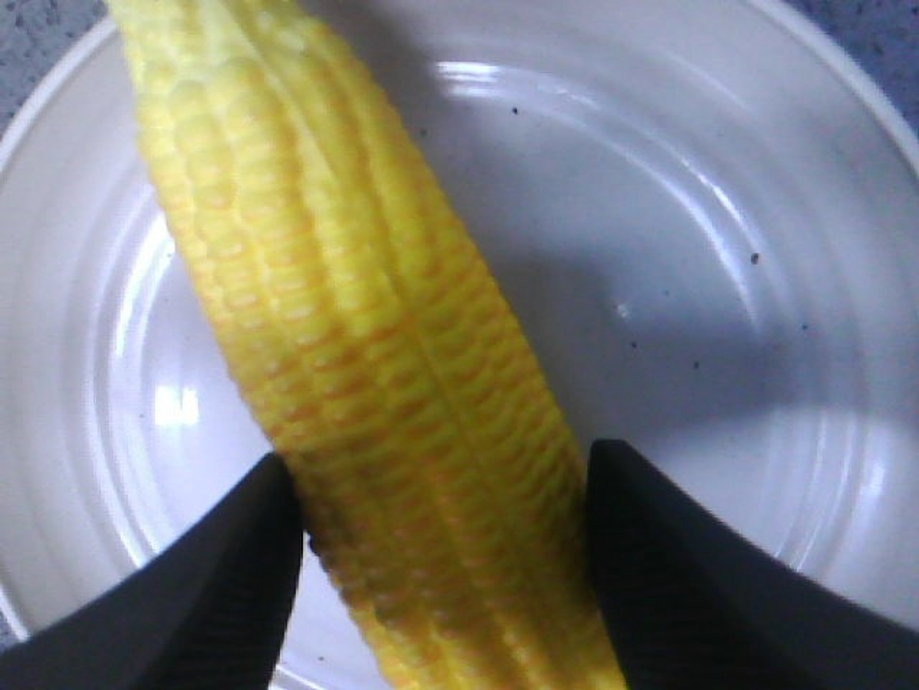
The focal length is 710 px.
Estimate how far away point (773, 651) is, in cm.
6.3
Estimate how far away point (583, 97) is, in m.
0.138
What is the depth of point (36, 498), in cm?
15.9
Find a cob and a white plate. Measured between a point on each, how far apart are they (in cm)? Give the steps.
Cob: pixel (384, 367), depth ≈ 10.2 cm
White plate: pixel (681, 178), depth ≈ 13.9 cm
Gap across the image ≈ 6.4 cm
Depth gap = 13.9 - 10.2 = 3.7 cm
Straight-line distance = √(gap across the image² + depth gap²) = √(6.4² + 3.7²) = 7.4 cm
